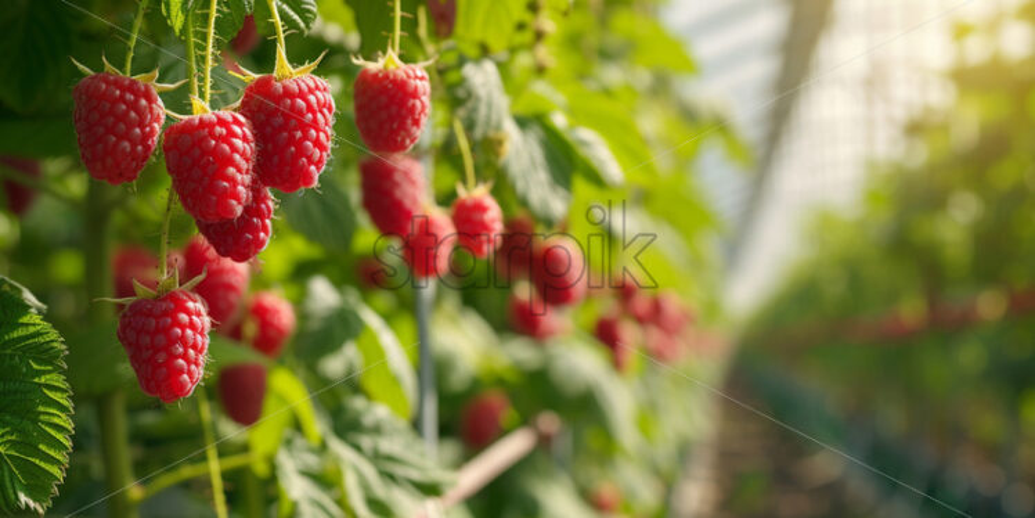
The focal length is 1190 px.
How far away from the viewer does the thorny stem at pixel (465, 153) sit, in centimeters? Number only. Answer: 31.6
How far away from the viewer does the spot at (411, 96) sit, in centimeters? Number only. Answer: 25.3
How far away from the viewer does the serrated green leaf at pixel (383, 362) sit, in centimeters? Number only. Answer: 37.3
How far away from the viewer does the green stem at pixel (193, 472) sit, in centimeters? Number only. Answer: 31.5
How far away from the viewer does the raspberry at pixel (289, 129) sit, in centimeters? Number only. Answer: 21.9
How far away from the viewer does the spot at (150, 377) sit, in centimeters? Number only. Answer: 22.0
